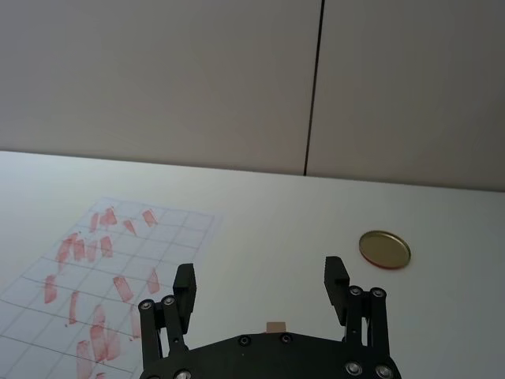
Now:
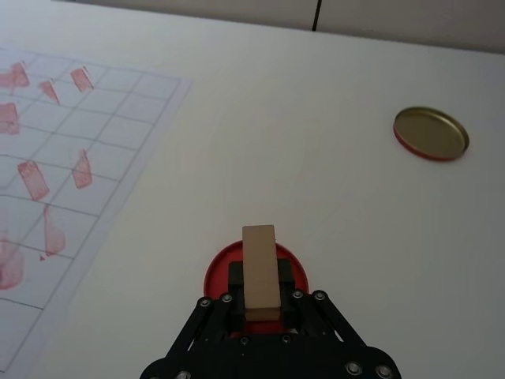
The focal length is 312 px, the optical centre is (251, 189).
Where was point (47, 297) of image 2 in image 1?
[135, 366]
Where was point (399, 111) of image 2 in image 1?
[362, 234]
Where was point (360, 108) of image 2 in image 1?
[335, 232]
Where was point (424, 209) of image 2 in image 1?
hidden
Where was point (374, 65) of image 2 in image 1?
[345, 200]
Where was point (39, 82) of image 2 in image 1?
[123, 221]
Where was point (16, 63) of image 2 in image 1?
[108, 208]
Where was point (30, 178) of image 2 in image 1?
[120, 287]
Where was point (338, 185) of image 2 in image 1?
[321, 288]
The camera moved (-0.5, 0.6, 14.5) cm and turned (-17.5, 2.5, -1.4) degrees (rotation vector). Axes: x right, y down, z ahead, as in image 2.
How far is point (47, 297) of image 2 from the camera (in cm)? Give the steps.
Match in image 1: (135, 366)
Lens distortion: small
Without the rotation = (135, 366) rotated by (17.5, -2.5, 1.4) degrees = (130, 255)
Disparity in x = 130 - 47 = 83 px
Pixels from centre = 130 - 251 = -121 px
Depth = (focal length × move right - pixels from centre × move ahead) / disparity = (312 × (-0.5) - (-121) × 14.5) / 83 = (-156 - (-1754.5)) / 83 = 1598.5 / 83 = 19.3 cm
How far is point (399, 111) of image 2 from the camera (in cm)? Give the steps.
Match in image 1: (362, 234)
Lens distortion: small
Without the rotation = (362, 234) rotated by (17.5, -2.5, 1.4) degrees = (347, 141)
Disparity in x = 347 - 399 = -52 px
Pixels from centre = 347 - 251 = 96 px
Depth = (focal length × move right - pixels from centre × move ahead) / disparity = (312 × (-0.5) - 96 × 14.5) / (-52) = (-156 - 1392) / (-52) = -1548 / (-52) = 29.8 cm
